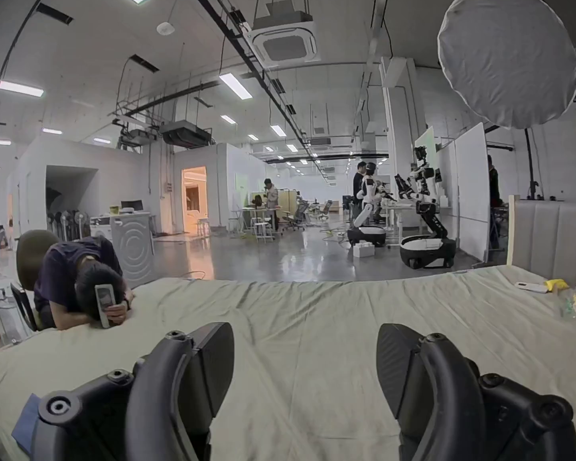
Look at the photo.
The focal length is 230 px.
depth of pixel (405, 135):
203.3 in
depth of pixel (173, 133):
239.6 in
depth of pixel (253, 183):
308.1 in
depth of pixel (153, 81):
190.3 in
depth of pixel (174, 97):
181.0 in
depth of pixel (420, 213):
98.9 in
